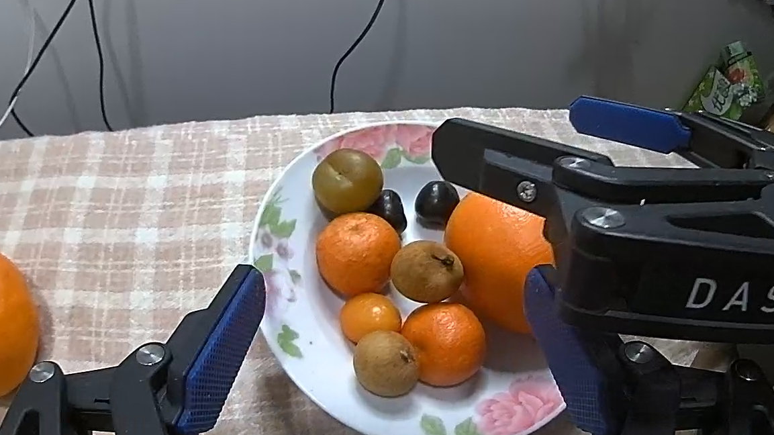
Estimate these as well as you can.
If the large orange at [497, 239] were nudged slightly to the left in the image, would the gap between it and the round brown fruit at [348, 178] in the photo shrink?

yes

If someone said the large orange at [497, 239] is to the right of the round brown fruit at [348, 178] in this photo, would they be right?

yes

